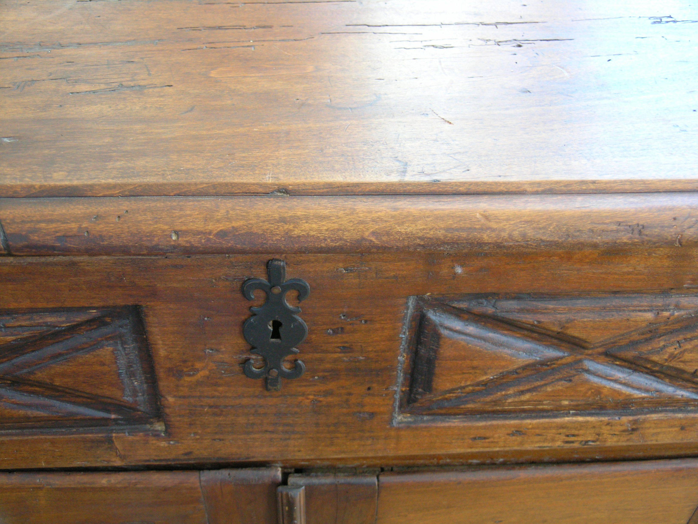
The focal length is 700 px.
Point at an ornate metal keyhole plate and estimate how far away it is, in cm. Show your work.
Position in the image: (274, 325)
Opposite edges: (273, 390), (275, 258)
Apparent size = √((275 - 273)² + (390 - 258)²) = 132 px
True size ≈ 9.3 cm
Depth = focal length · true size / apparent size = 700 · 9.3 / 132 = 49.3 cm
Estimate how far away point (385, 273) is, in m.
0.483
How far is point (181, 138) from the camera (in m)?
0.498
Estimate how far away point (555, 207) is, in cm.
45.5
